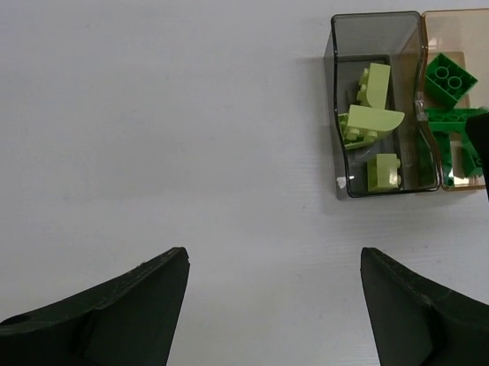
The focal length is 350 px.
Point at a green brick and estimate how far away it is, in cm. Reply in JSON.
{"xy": [448, 81], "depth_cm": 33.7}
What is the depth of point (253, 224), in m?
0.34
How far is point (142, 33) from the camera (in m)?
0.35
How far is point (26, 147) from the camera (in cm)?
33.8
